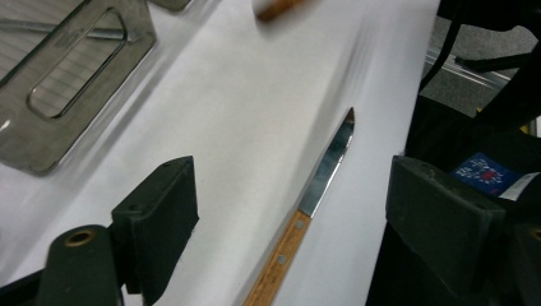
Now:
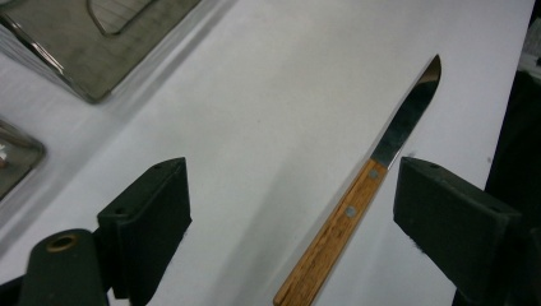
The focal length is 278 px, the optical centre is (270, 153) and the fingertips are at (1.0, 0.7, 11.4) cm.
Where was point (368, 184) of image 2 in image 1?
[295, 233]
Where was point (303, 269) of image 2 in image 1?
out of view
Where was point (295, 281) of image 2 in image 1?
out of view
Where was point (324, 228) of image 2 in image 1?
[261, 276]
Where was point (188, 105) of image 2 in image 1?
[136, 170]
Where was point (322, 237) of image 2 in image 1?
[259, 284]
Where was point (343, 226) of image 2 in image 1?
[276, 272]
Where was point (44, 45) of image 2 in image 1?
out of view
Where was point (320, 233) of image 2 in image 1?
[258, 281]
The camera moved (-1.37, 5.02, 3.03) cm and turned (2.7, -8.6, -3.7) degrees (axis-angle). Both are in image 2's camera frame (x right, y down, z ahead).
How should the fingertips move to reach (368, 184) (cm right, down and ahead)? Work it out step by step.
Match in image 1: (295, 233)
Lens distortion: small
With the camera's turn undone = (295, 233) rotated by (-2.7, 8.6, 3.7) degrees = (333, 252)
Parallax in y = 252 - 184 = 68 px
Pixels from centre = 252 - 153 = 99 px
Depth = (focal length * move down - pixels from centre * move ahead) / parallax = (278 * 5.02 - 99 * 3.03) / 68 = (1395.56 - 299.97) / 68 = 1095.59 / 68 = 16.1 cm
Right of the camera = (x - centre x) * depth / focal length = (368 - 270) * 16.1 / 278 = 5.7 cm
Down from the camera = (y - centre y) * depth / focal length = (184 - 153) * 16.1 / 278 = 1.8 cm
Offset = (right, down, depth) - fingertips = (5.7, 1.8, 16.1) - (1.0, 0.7, 11.4) = (4.7, 1.1, 4.7) cm
Would the fingertips close on that exact spot? no
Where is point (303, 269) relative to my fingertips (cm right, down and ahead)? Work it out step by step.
Match in image 1: out of view, so can't triangulate
Estimated depth: about 14.0 cm
Right of the camera = (x - centre x) * depth / focal length = (303 - 270) * 14.0 / 278 = 1.7 cm
Down from the camera = (y - centre y) * depth / focal length = (269 - 153) * 14.0 / 278 = 5.8 cm
Offset = (right, down, depth) - fingertips = (1.7, 5.8, 14.0) - (1.0, 0.7, 11.4) = (0.7, 5.1, 2.6) cm
Would the fingertips close on that exact spot? no
